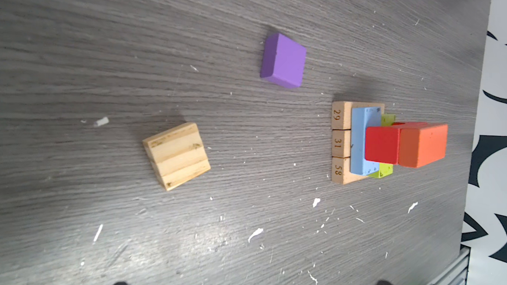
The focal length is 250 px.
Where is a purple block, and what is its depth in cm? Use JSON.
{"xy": [285, 54], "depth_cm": 18.3}
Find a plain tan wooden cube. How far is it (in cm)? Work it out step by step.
Position in the image: (174, 148)
Opposite edges: (152, 166), (203, 145)
Size in pixels = √((203 - 152)² + (166 - 145)²) = 55 px
Actual size ≈ 3.1 cm
Depth = focal length × actual size / size in pixels = 250 × 3.1 / 55 = 14.1 cm
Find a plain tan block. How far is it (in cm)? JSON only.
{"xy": [340, 134], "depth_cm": 24.1}
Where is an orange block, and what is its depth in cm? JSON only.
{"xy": [424, 138], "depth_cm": 19.9}
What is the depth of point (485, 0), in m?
0.49
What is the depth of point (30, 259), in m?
0.12
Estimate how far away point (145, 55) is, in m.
0.14
